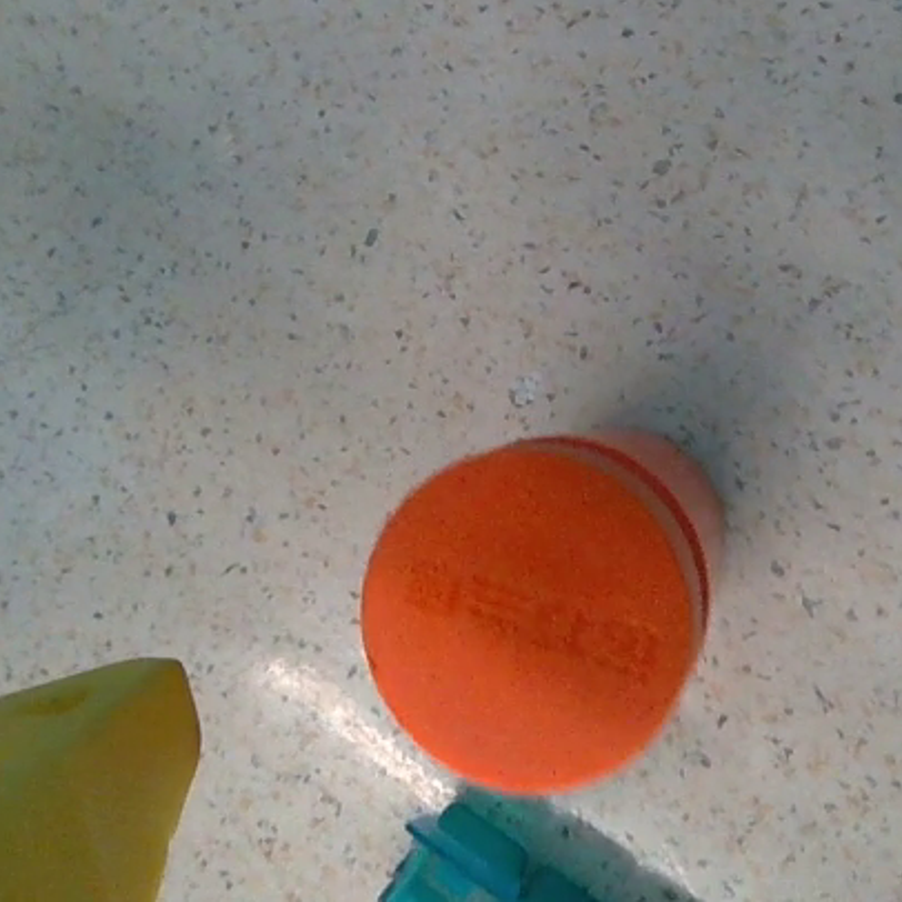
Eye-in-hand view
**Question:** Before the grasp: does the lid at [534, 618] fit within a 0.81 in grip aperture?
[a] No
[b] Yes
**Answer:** a

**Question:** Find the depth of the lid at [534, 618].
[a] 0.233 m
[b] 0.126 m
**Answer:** b

